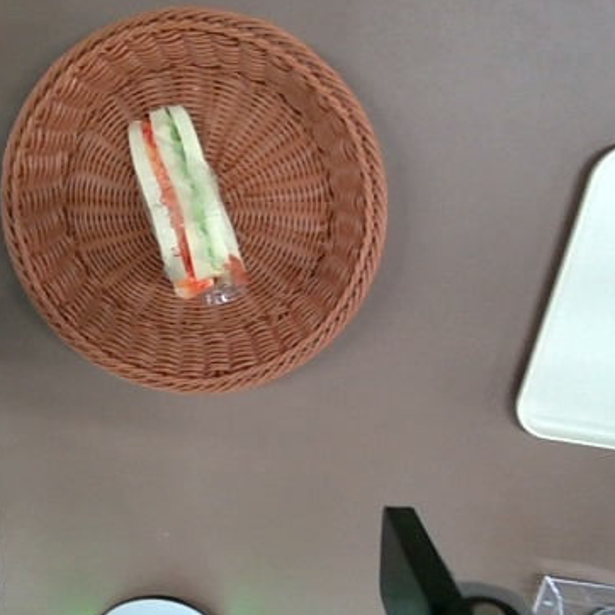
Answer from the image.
### narrower than 10 centimeters, the reddish-brown wicker basket? Answer yes or no.
No

